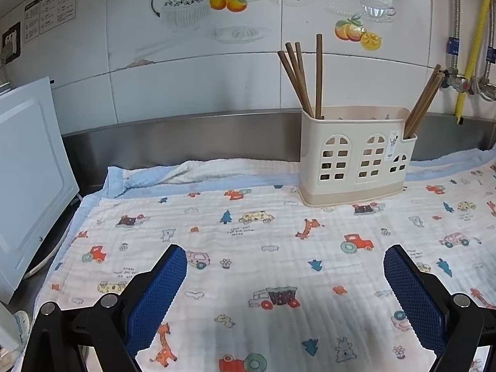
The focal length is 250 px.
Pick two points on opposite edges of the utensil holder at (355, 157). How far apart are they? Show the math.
Actual span: about 15.7 cm
Edges: (358, 106), (358, 202)
Span in pixels = 202 - 106 = 96 px
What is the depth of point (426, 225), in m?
0.344
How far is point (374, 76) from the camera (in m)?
0.458
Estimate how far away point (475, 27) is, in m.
0.408
